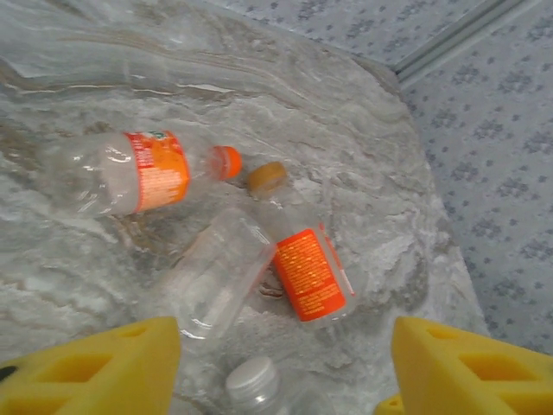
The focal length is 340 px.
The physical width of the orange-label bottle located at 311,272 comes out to 5 cm.
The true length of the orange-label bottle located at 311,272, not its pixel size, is 8 cm.
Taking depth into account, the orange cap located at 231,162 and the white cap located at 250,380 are 18 cm apart.
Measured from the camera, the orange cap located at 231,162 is 31 cm away.
